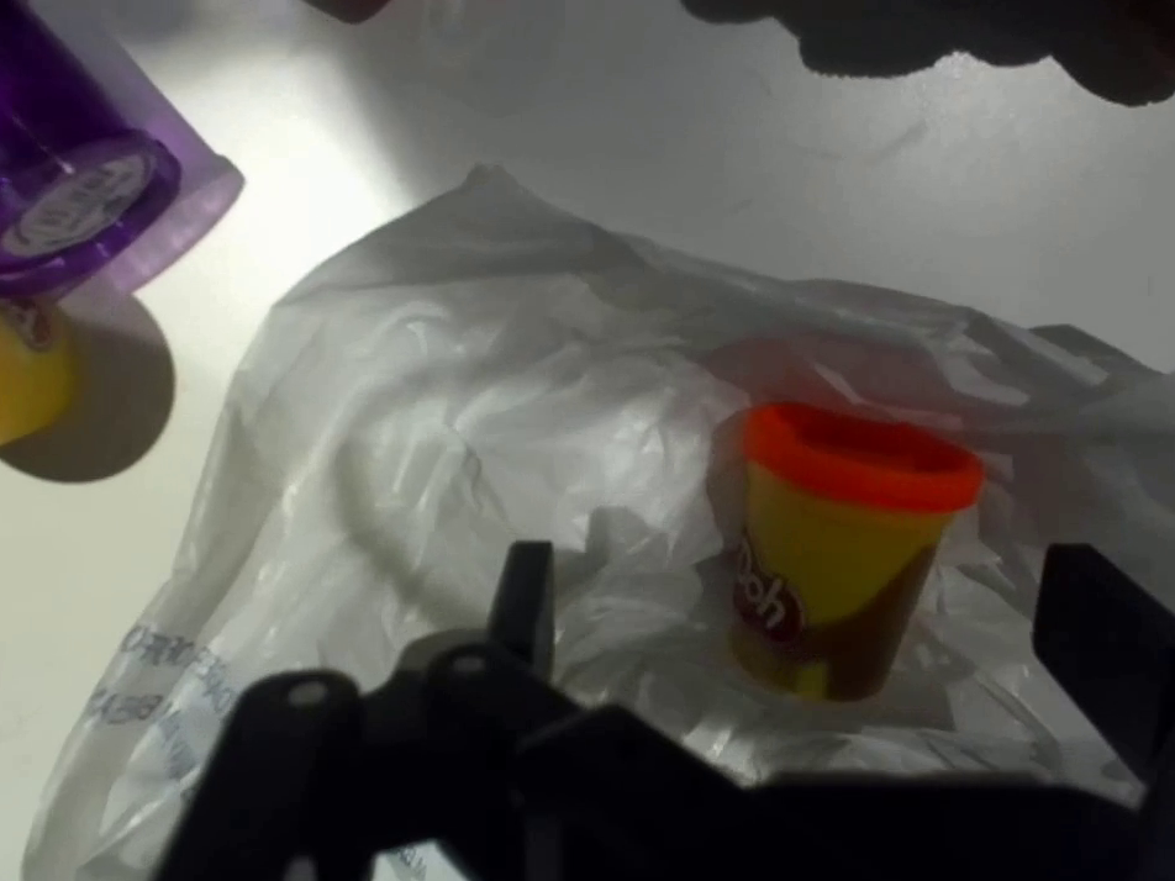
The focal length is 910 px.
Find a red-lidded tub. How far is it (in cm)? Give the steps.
Pixel: (841, 555)
Endpoints: (814, 699), (870, 419)
Span in the image = √((870 − 814)² + (699 − 419)²) = 286 px
Physical span ≈ 6.3 cm
Distance from the camera = focal length × physical span ÷ span in the image = 910 × 6.3 ÷ 286 = 20.0 cm
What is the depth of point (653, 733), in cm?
9.4
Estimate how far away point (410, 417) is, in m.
0.194
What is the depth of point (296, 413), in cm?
19.0
